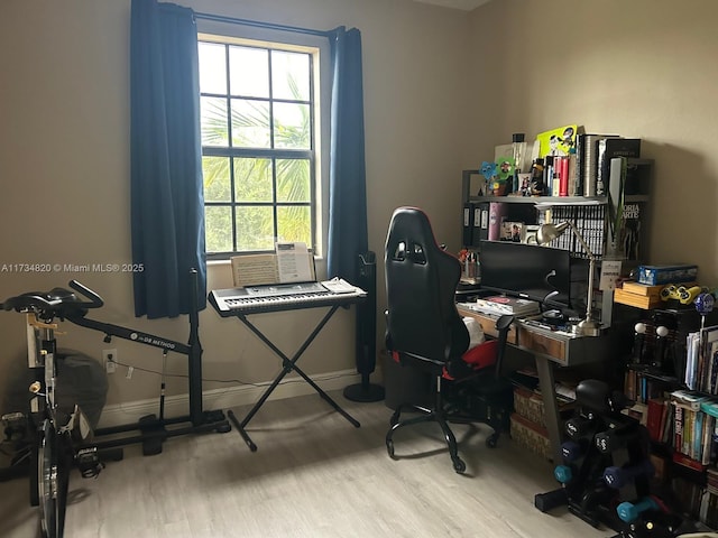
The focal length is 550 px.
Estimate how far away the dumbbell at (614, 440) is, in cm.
217.4
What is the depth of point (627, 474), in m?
2.175
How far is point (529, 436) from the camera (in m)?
2.908
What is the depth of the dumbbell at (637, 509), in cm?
213.9
